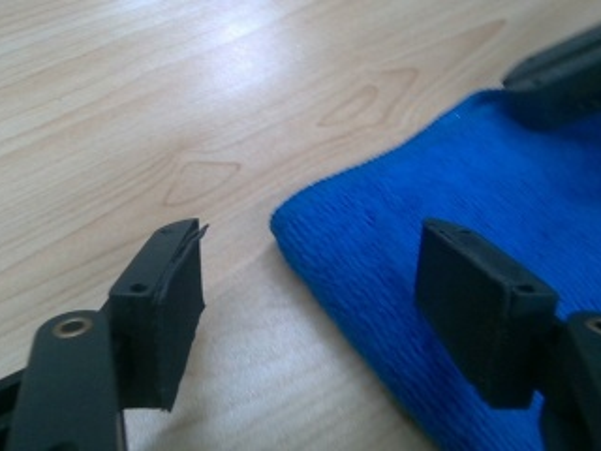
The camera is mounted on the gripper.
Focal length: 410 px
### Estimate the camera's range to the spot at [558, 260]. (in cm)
about 12.2 cm

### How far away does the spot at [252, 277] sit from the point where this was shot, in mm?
about 127 mm

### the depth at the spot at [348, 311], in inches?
about 3.9 in

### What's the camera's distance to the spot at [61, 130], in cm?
about 14.7 cm

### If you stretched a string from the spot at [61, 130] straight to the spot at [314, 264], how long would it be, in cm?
about 11.5 cm

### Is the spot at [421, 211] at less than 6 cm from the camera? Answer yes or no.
no

